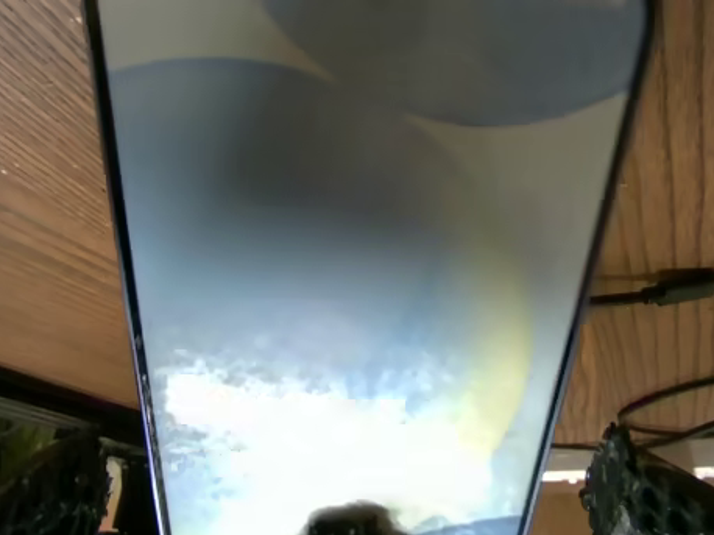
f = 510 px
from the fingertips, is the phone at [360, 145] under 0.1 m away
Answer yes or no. Yes
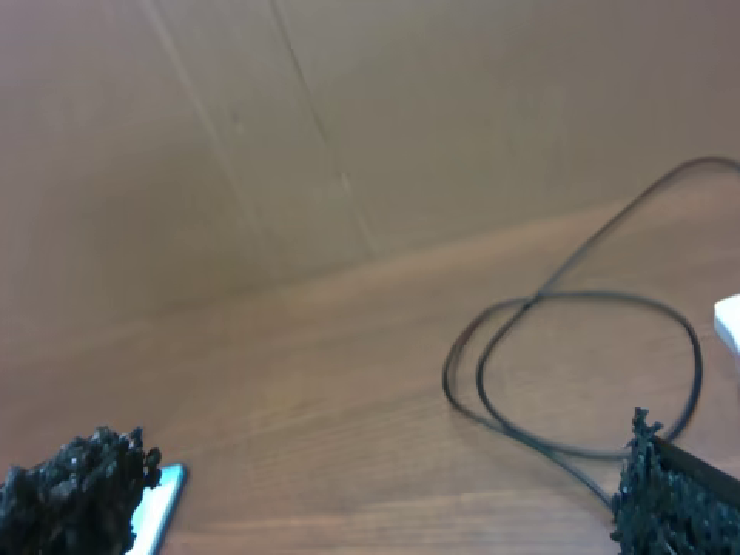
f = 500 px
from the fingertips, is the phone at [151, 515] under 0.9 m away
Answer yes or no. Yes
